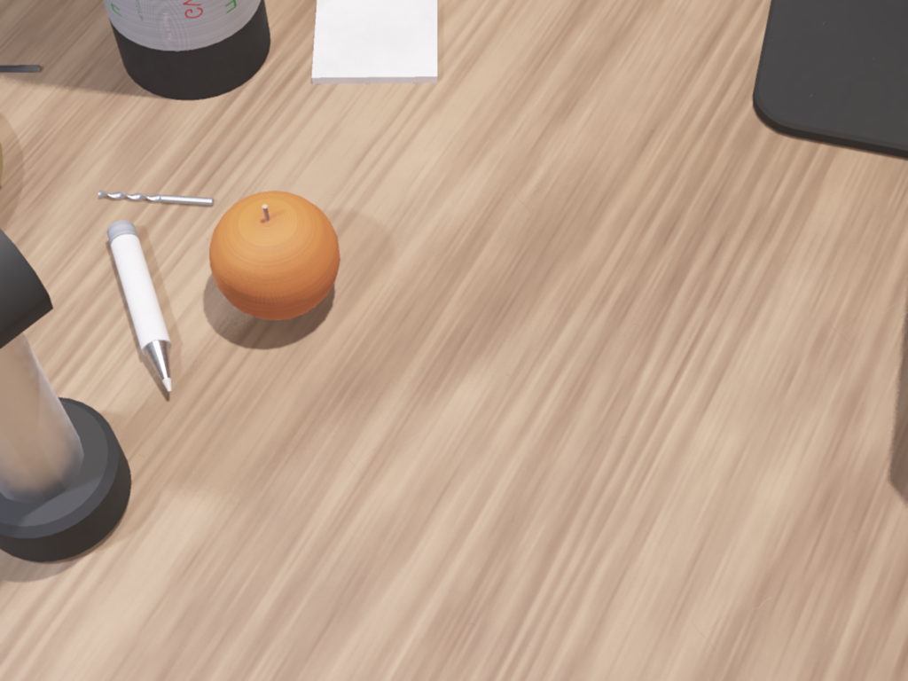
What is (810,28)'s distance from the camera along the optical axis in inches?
30.15

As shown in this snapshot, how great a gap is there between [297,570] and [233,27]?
1.006ft

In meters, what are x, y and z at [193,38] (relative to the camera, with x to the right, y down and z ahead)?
(-0.141, -0.164, 0.713)

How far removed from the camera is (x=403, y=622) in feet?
1.928

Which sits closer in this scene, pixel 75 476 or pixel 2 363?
pixel 2 363

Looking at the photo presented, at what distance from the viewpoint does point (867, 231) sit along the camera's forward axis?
0.700 meters

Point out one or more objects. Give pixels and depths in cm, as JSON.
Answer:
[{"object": "marker", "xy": [141, 298], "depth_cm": 66.3}]

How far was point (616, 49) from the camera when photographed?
772 mm

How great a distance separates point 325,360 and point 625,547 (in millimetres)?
176

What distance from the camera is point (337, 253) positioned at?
652 millimetres

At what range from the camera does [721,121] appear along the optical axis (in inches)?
29.20

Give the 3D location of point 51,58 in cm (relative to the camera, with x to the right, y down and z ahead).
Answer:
(-23.6, -16.5, 77.1)

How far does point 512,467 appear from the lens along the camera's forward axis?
62.8cm

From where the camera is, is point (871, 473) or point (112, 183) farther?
point (112, 183)

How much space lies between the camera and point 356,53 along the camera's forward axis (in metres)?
0.764

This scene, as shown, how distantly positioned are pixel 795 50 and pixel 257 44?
1.015 ft

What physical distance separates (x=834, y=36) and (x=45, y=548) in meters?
0.516

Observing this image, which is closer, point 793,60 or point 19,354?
point 19,354
